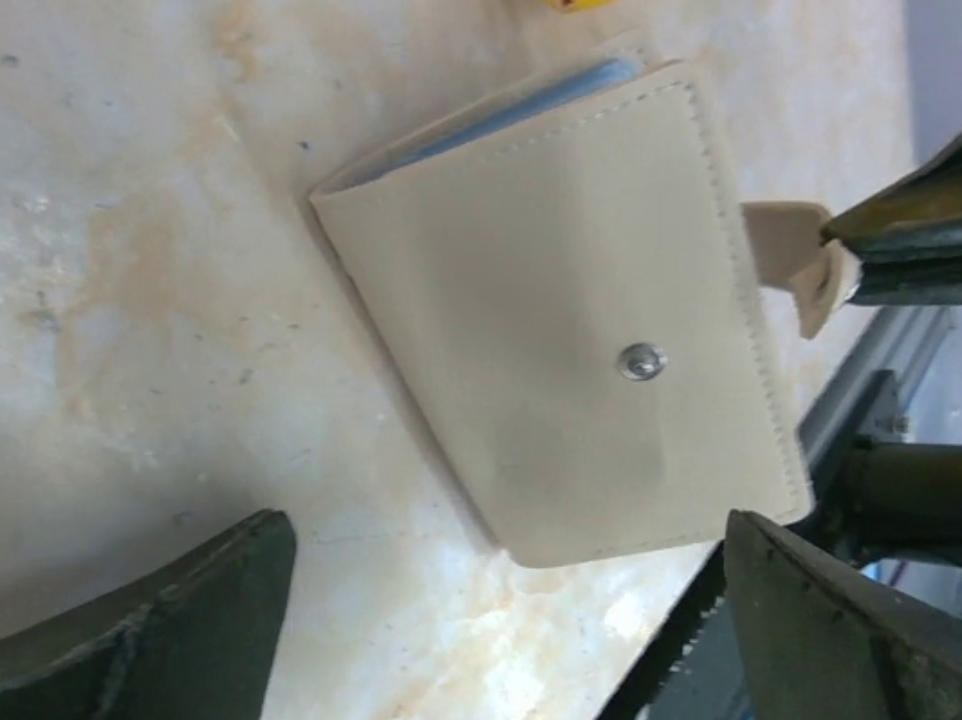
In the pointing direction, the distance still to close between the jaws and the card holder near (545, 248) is 1.6 inches.
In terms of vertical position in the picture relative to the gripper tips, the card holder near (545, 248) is further up.
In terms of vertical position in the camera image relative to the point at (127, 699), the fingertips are further up.
